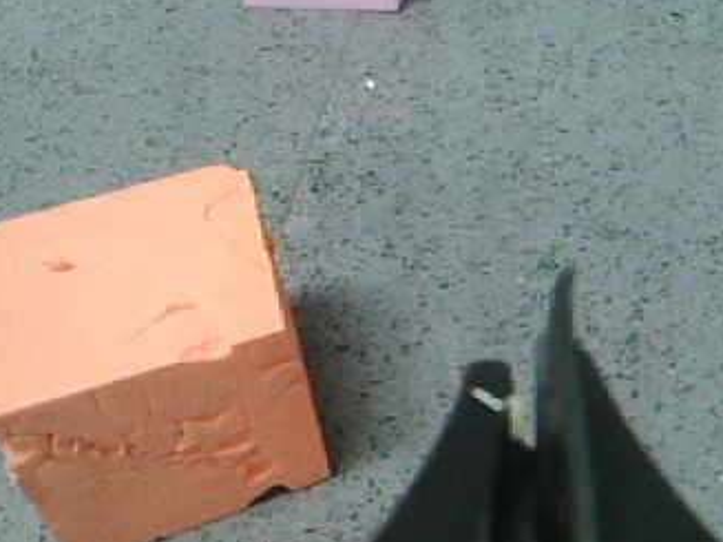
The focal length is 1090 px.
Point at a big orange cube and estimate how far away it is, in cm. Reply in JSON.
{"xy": [144, 399], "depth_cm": 23.3}
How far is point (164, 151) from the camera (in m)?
0.370
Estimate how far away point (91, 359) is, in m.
0.231
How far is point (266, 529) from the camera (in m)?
0.264
